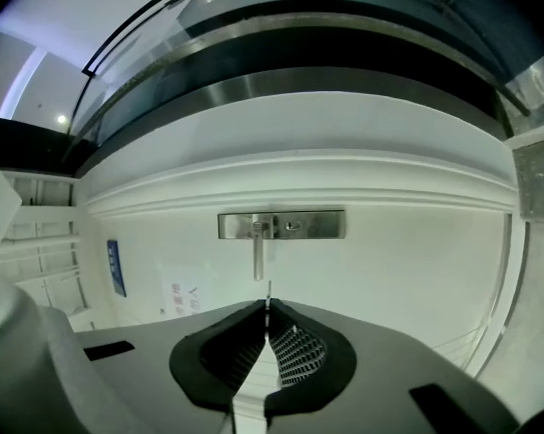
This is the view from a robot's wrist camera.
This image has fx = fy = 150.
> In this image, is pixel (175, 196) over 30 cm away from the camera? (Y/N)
Y
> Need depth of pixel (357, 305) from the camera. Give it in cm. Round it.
34 cm
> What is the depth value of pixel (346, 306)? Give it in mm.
346 mm
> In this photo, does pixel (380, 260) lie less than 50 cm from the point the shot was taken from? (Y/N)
Y
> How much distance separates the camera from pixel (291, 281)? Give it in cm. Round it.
38 cm
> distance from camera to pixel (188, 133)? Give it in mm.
413 mm
